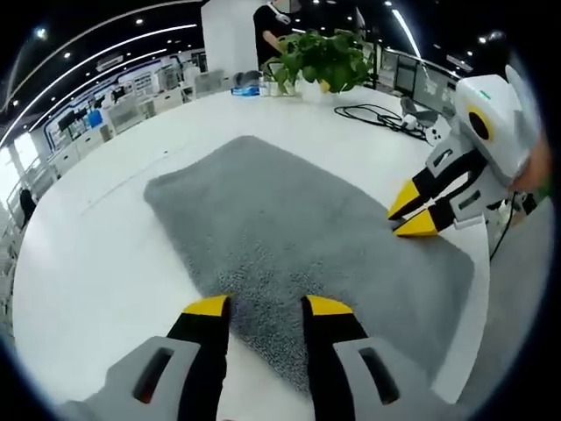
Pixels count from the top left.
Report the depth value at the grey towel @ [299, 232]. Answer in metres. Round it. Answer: 0.17m
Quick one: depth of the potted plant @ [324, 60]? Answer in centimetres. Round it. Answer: 42cm
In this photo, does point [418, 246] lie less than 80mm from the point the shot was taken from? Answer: nope
